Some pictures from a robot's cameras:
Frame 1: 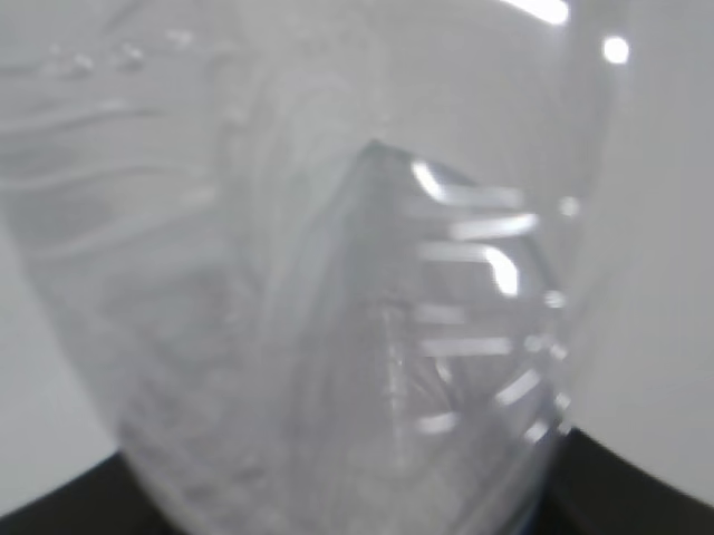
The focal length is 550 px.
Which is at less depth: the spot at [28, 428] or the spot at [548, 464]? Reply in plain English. The spot at [548, 464] is nearer.
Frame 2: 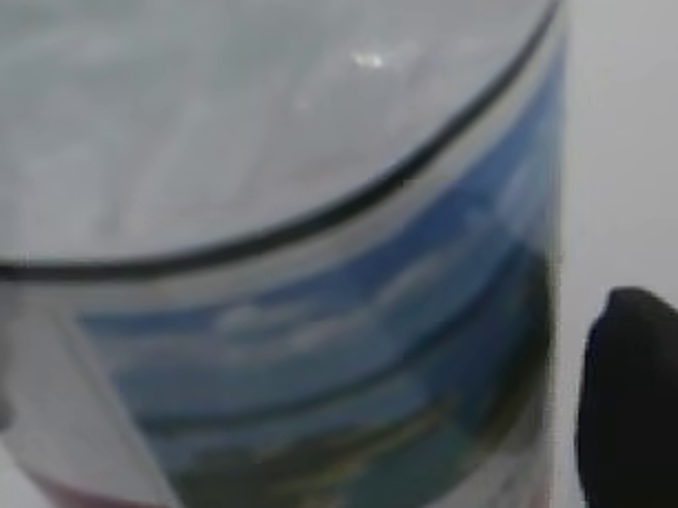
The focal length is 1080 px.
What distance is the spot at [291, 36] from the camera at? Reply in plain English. Somewhere near 24.3 centimetres.
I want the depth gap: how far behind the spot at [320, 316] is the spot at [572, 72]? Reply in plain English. The spot at [572, 72] is farther by 15.4 centimetres.
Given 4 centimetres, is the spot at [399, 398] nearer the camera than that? no
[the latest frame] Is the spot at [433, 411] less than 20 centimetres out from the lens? yes
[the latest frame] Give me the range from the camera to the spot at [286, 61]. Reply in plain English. I'd estimate 23.9 centimetres.
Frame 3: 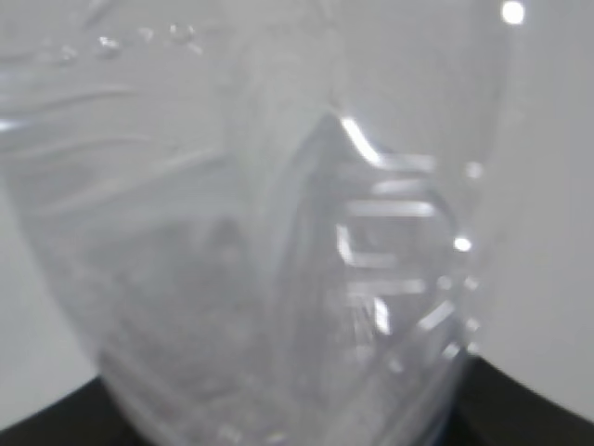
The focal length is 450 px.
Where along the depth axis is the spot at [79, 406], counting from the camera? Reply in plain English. The camera is 6.9 centimetres from the spot at [79, 406].
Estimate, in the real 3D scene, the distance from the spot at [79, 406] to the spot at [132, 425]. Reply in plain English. Somewhere around 1.2 centimetres.
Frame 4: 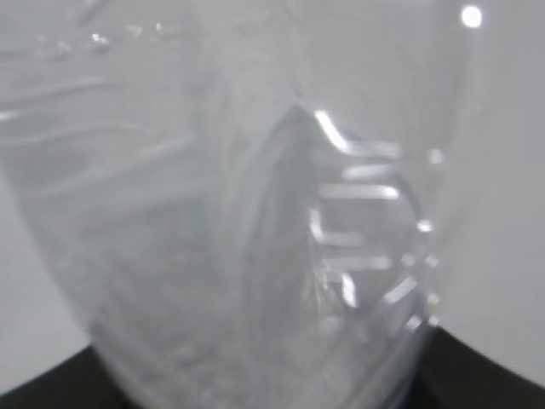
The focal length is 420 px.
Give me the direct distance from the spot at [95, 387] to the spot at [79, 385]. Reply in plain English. Best guess: 0.3 centimetres.
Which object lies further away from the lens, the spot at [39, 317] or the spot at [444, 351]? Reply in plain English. The spot at [39, 317] is the farther one.
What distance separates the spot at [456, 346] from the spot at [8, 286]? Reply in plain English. It's about 30.1 centimetres.
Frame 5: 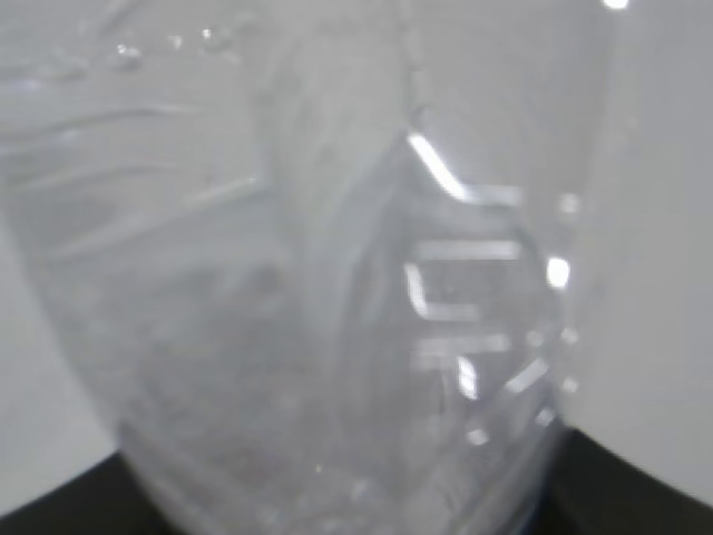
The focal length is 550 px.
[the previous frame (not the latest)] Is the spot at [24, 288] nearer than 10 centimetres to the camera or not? no
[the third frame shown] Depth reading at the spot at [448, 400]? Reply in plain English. Depth: 7.0 centimetres.
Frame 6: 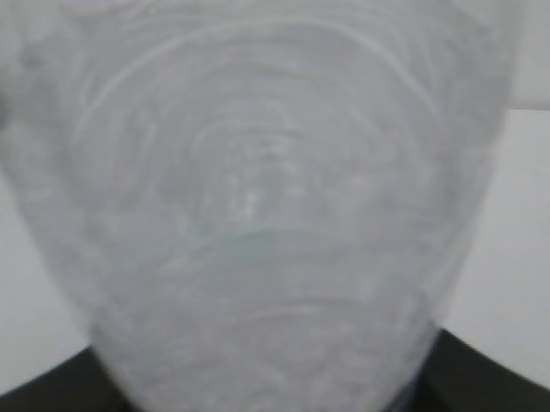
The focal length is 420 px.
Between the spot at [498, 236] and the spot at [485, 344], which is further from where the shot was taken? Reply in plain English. Looks like the spot at [498, 236].
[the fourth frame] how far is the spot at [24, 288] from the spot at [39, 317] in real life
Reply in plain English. Approximately 2.8 centimetres.
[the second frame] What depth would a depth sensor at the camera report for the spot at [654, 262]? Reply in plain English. Its depth is about 19.9 centimetres.
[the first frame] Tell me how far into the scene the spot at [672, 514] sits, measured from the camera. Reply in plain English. Approximately 6.0 centimetres.
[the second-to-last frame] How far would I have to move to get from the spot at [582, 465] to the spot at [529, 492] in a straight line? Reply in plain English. roughly 0.9 centimetres
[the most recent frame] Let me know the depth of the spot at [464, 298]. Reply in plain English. Estimated at 27.2 centimetres.
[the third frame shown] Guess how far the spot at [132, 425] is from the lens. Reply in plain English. The depth is 6.3 centimetres.
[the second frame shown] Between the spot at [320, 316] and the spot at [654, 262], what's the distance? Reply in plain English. That's roughly 13.9 centimetres.
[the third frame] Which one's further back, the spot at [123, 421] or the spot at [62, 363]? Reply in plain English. I think the spot at [62, 363].
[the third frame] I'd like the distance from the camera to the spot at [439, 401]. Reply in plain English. It's roughly 7.0 centimetres from the lens.
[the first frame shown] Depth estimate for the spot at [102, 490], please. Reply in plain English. Estimated at 6.7 centimetres.
